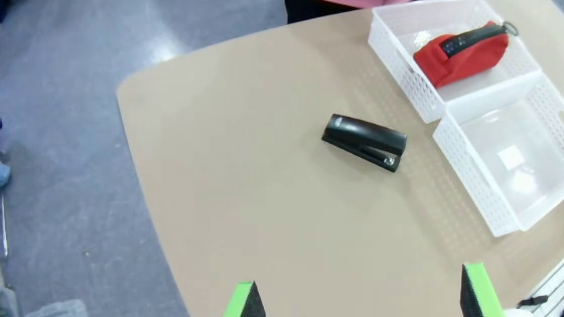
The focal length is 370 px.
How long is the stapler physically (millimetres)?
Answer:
112 millimetres
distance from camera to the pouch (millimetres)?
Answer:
537 millimetres
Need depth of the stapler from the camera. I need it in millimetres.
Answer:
498 millimetres
